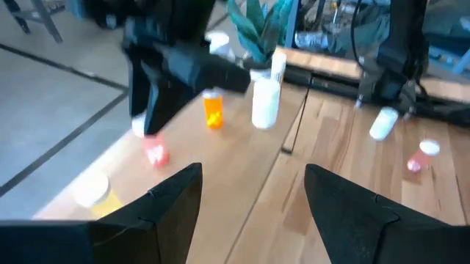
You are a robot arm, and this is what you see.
Operator: To push the small bottle at (428, 150) toward the white bottle at (266, 90), which side of the small bottle at (428, 150) does my hand go on, left or right, from the camera's view?
Robot: right
Operator: Trimming the picture from its right side, which would disappear sooner: the white bottle at (266, 90) or the small bottle at (428, 150)?
Robot: the small bottle
